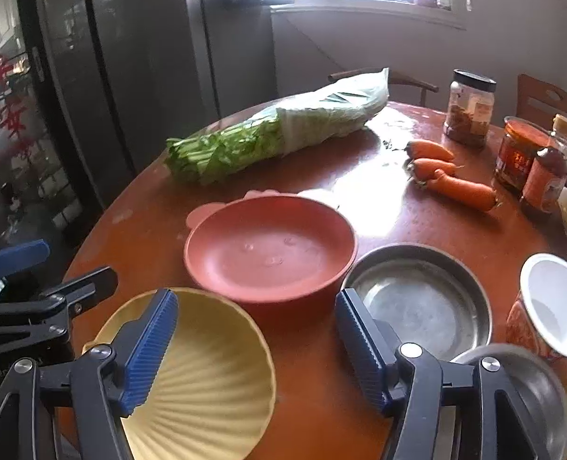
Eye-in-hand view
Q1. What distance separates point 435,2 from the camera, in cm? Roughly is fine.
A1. 87 cm

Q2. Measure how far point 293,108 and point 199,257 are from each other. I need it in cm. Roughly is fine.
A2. 24 cm

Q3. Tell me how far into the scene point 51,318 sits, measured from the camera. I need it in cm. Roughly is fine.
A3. 9 cm

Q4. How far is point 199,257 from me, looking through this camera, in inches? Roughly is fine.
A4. 10 in

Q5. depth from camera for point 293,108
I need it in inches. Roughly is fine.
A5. 15 in

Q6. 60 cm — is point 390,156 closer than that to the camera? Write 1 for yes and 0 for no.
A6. 1

